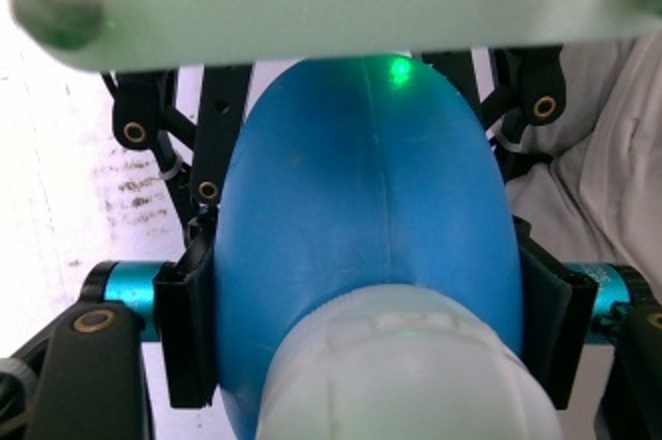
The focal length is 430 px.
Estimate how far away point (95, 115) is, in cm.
27.7
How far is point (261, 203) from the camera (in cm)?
7.9
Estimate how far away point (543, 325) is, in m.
0.082
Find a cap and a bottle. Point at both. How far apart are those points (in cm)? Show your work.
Cap: at (403, 389), depth ~ 5.0 cm
Bottle: at (363, 209), depth ~ 7.4 cm
Offset across the image ~ 2.2 cm
Depth offset = 7.4 - 5.0 = 2.4 cm
Distance = sqrt(offset across the image**2 + depth offset**2) = sqrt(2.2**2 + 2.4**2) = 3.3 cm
